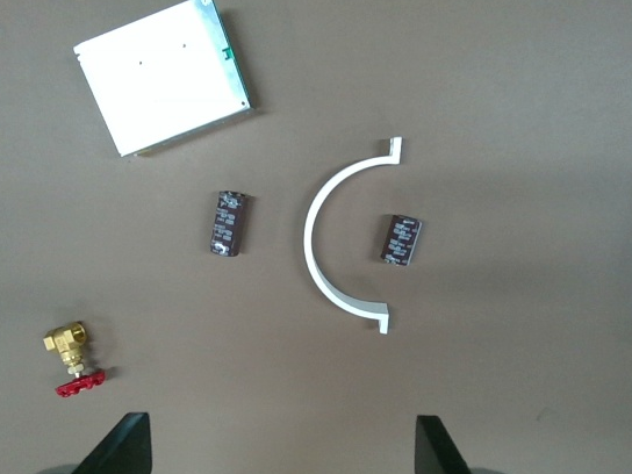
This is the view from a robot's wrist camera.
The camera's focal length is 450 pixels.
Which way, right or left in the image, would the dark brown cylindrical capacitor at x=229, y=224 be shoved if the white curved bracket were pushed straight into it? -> Left.
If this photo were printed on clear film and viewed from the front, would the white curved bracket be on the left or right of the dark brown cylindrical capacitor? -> Right.
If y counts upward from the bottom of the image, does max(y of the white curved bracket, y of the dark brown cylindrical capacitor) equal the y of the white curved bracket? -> No.
